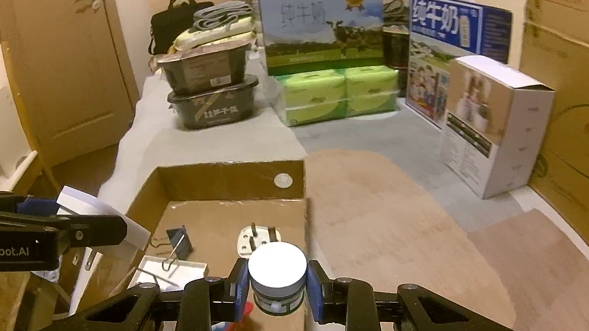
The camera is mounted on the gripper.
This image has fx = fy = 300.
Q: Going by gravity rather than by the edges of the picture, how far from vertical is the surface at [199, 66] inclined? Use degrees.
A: 7
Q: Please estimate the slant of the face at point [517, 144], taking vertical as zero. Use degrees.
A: 1
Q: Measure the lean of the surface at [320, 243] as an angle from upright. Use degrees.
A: 90
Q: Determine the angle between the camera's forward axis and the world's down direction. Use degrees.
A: 56
